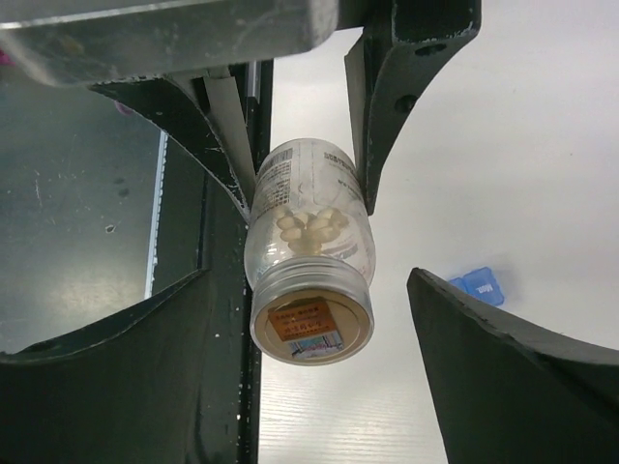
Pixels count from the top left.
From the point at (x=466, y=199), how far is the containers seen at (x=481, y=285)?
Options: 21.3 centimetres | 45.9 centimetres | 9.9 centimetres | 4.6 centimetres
9.9 centimetres
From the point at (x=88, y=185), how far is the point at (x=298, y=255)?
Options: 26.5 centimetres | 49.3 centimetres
49.3 centimetres
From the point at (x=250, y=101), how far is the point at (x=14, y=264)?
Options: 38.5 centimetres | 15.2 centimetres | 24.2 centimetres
38.5 centimetres
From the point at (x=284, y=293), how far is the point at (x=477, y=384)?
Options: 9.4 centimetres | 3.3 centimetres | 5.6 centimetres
5.6 centimetres
